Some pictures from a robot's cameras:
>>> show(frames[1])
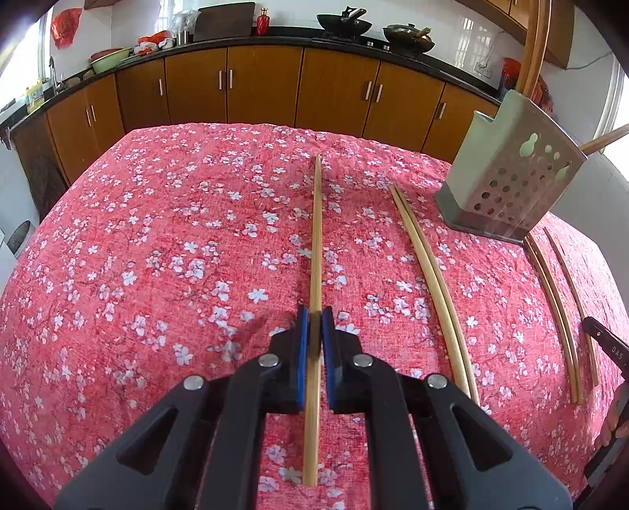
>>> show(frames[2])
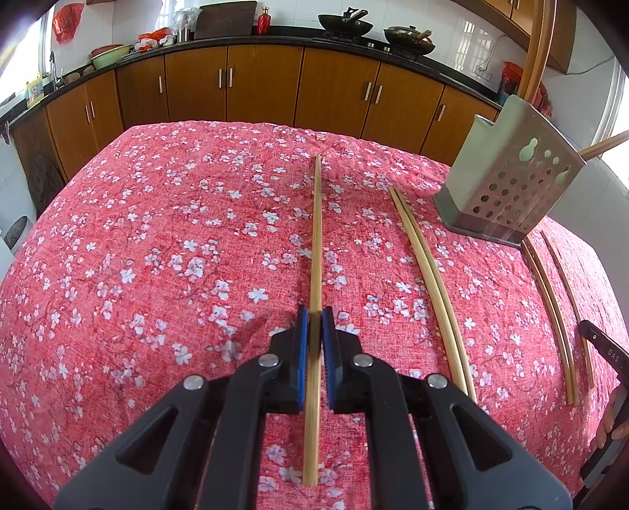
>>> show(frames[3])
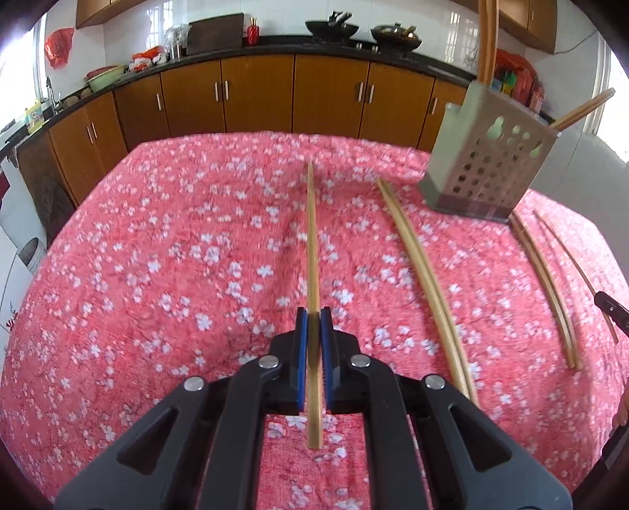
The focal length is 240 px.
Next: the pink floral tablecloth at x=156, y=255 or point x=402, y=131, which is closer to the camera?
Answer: Pretty sure it's the pink floral tablecloth at x=156, y=255.
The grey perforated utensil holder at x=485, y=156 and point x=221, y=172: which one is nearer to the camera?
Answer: The grey perforated utensil holder at x=485, y=156 is the nearer one.
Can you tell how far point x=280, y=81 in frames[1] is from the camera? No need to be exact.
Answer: Maybe 98 centimeters.
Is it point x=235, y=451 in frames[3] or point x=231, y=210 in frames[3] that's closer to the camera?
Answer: The nearer one is point x=235, y=451 in frames[3].
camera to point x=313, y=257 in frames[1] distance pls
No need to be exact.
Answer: Approximately 16 centimeters.
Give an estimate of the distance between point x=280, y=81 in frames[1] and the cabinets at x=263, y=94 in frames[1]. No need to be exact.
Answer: About 12 centimeters, straight-line.
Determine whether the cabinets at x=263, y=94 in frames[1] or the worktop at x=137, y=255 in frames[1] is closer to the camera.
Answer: The worktop, I think.
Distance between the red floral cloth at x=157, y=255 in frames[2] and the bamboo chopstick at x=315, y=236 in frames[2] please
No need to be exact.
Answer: approx 11 centimeters
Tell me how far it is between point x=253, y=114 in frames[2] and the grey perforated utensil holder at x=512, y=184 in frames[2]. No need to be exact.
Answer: It's about 131 centimeters.
